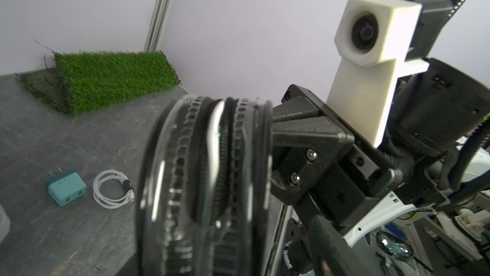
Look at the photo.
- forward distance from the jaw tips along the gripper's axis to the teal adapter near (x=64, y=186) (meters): 0.19
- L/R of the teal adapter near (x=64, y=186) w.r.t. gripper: left
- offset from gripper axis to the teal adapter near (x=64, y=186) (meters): left 0.30, then down 0.17
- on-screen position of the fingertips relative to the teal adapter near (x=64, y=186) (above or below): below
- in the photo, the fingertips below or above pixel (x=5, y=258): above
